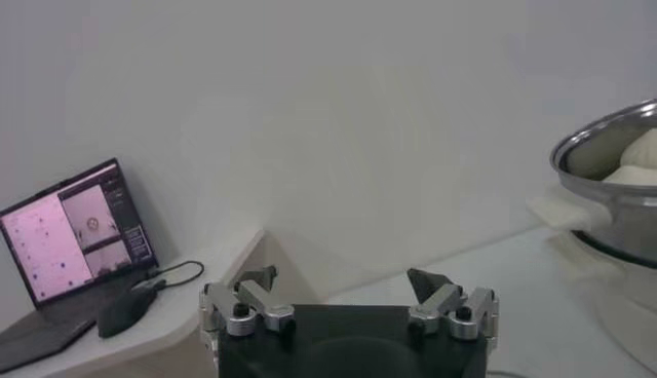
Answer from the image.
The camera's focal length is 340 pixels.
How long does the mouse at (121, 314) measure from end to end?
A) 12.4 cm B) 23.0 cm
A
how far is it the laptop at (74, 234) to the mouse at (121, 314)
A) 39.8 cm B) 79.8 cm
A
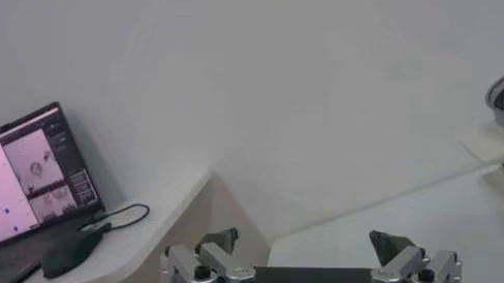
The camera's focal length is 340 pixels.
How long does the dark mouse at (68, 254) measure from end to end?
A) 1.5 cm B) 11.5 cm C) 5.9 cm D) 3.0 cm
B
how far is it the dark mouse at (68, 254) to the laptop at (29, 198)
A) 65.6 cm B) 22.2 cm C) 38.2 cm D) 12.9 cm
C
